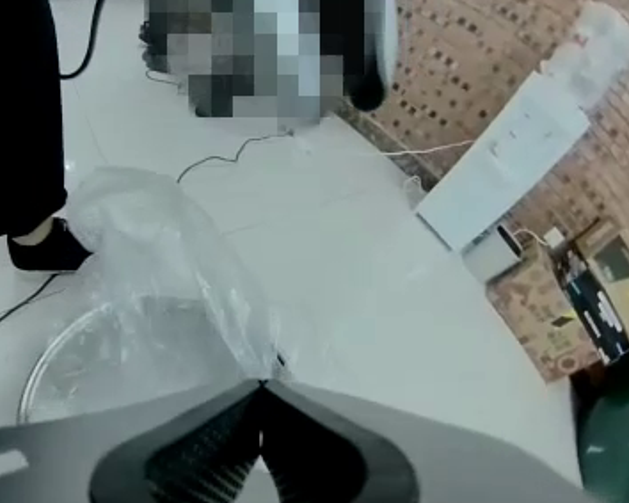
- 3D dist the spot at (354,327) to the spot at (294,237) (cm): 32
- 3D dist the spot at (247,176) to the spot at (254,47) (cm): 86
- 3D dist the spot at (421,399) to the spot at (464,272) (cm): 77
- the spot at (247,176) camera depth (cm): 90
